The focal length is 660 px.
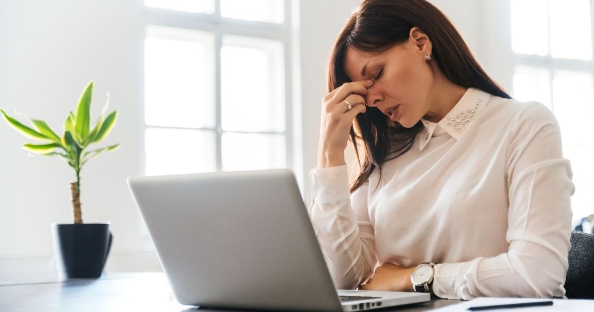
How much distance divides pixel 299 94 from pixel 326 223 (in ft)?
9.24

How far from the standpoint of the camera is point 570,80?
5.82 m

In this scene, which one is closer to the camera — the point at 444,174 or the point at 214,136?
the point at 444,174

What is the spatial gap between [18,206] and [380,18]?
2588 mm

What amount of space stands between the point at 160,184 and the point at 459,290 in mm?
637

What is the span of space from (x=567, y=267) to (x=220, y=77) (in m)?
3.24

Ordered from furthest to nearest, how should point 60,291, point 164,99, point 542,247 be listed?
point 164,99 → point 60,291 → point 542,247

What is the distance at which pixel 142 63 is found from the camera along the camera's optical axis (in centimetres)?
393

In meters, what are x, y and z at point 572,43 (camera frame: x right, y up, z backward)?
(2.45, 1.00, -5.87)

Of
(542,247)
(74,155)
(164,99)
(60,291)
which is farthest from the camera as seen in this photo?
(164,99)

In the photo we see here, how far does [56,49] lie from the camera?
3632mm

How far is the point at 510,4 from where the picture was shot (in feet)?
17.4

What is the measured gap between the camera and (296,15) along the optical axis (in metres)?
4.36

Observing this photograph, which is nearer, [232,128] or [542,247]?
[542,247]

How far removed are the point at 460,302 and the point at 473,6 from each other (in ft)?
14.4

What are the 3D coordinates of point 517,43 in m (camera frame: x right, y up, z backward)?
(1.83, 0.93, -5.47)

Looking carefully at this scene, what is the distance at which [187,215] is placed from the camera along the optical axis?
1027 mm

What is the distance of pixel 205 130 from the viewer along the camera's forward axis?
4216 mm

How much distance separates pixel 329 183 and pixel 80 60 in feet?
8.41

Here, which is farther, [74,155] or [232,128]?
[232,128]

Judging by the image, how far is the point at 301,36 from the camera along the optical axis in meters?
4.31

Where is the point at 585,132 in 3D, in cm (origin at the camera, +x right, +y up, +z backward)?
(254, 20, -581)

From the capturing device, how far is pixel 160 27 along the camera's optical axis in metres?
4.07
